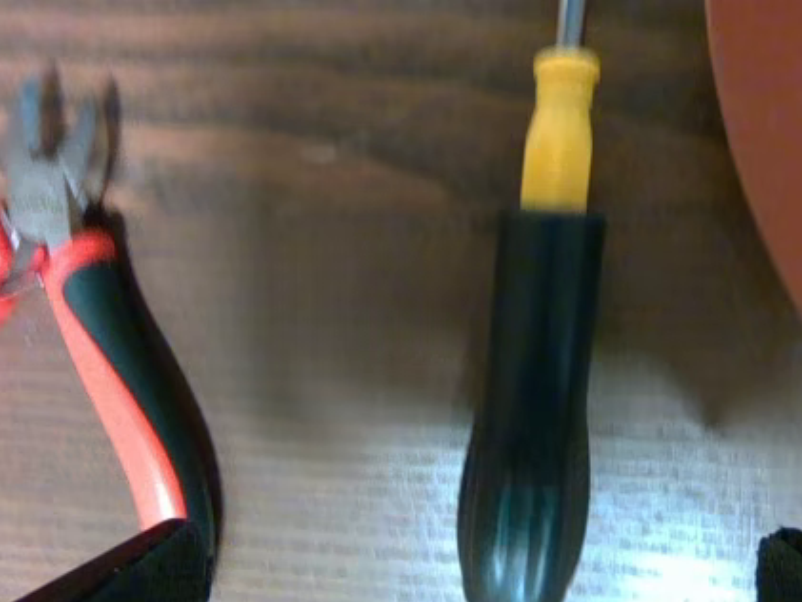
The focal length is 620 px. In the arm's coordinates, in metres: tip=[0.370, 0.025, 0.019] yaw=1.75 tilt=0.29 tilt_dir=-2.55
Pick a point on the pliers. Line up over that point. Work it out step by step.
Pliers: at (42, 240)
Where the gripper would land: (489, 513)
Gap right in the image ~ -0.090 m
Gap up in the image ~ 0.047 m
Image right, in the arm's axes = (cos(yaw), sin(yaw)) = (cos(1.75), sin(1.75)) = (-0.178, 0.984)
Image up, in the arm's axes = (-sin(yaw), cos(yaw)) = (-0.984, -0.178)
Move = gap right * image right + gap up * image up = -0.090 * (-0.178, 0.984) + 0.047 * (-0.984, -0.178) = (-0.030, -0.097) m
New position = tip + move = (0.370, 0.025) + (-0.030, -0.097) = (0.340, -0.072) m
Length of the move = sqrt((-0.030)**2 + (-0.097)**2) = 0.102 m
Lined up before the move (within 0.02 m)? 0.102 >= 0.02, so no
